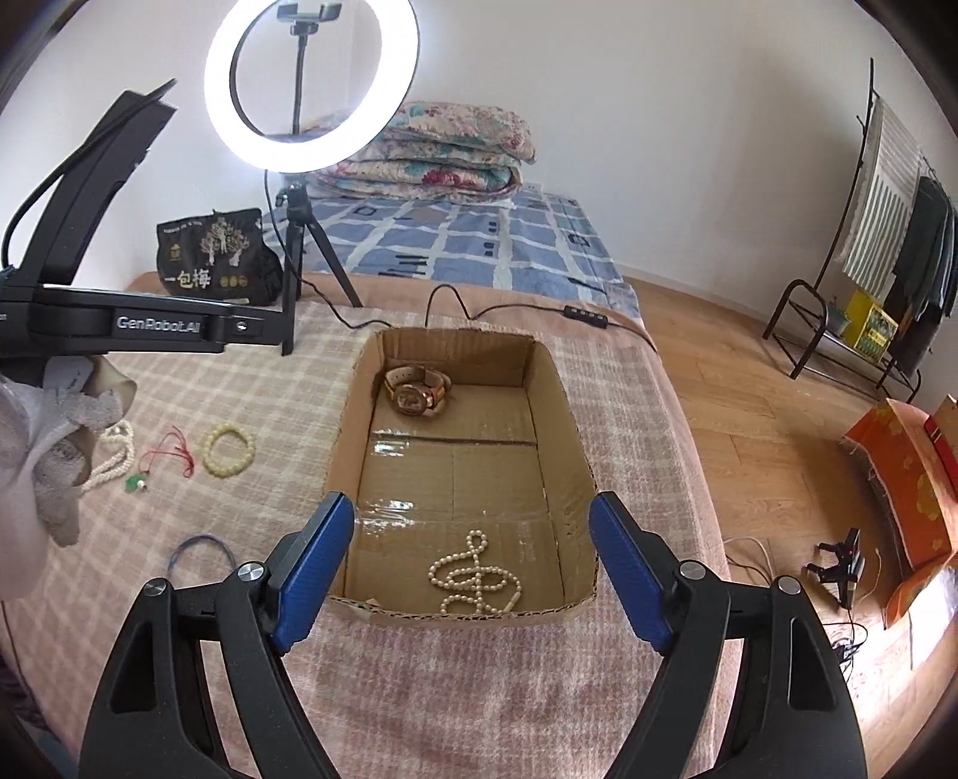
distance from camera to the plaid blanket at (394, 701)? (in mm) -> 170
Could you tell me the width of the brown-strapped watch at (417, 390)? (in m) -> 0.058
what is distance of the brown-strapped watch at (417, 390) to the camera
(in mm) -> 328
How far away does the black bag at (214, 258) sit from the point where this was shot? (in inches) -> 16.6
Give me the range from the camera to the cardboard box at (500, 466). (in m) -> 0.313
